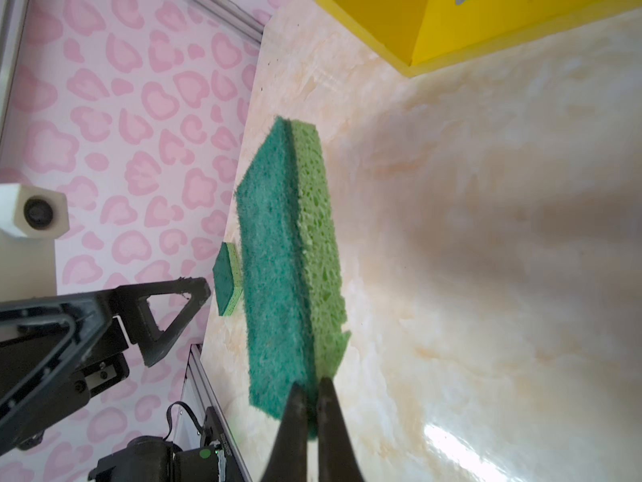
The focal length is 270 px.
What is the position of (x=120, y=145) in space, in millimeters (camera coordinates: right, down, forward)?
(-411, -183, 535)

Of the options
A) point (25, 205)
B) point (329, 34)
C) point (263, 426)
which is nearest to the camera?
point (25, 205)

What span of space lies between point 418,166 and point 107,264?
0.62m

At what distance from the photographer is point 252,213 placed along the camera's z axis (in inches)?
5.40

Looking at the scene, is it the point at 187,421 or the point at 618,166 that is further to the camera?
the point at 187,421

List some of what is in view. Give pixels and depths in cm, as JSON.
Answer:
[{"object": "dark green sponge", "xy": [285, 266], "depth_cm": 10.3}]

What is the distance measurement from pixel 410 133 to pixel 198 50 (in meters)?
0.60

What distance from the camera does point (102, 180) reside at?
52.4 cm

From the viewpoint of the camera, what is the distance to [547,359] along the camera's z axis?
0.437 feet

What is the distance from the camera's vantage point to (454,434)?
0.16 m

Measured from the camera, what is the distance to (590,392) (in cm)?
12.1

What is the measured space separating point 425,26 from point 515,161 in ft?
0.41

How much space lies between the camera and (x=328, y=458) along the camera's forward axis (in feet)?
0.20

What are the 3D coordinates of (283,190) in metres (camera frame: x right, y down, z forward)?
(-0.015, -0.019, 0.107)

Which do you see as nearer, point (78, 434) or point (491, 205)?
point (491, 205)

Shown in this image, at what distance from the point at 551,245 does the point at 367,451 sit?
179mm

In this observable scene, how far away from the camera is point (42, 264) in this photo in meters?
0.17

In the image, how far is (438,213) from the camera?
190 mm
